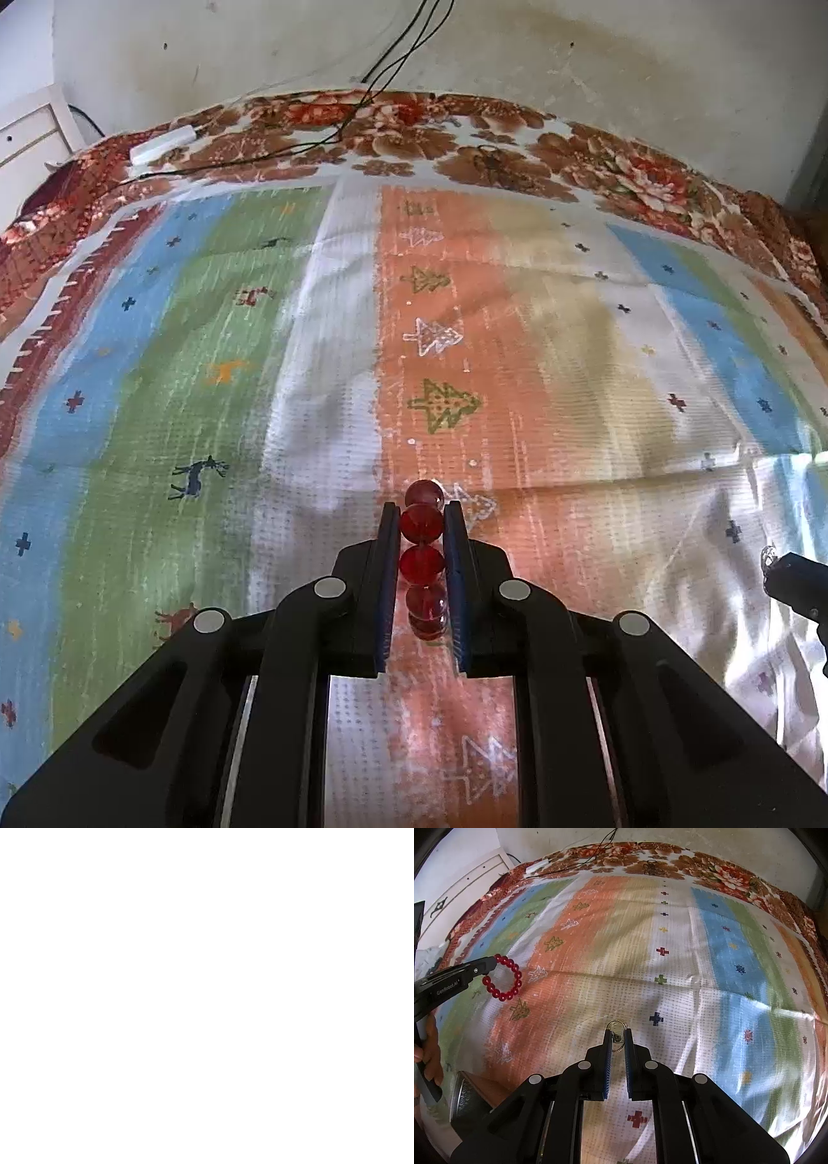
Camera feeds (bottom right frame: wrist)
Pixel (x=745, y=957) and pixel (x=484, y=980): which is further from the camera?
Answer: Pixel (x=745, y=957)
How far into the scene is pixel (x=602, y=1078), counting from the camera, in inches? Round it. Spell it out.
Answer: Three inches
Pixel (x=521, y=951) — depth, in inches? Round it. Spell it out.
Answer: Ten inches
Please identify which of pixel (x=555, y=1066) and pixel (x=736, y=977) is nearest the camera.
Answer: Pixel (x=555, y=1066)
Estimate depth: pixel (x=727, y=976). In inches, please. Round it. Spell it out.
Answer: Eight inches
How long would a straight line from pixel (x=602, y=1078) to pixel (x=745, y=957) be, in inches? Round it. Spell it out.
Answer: Twelve inches
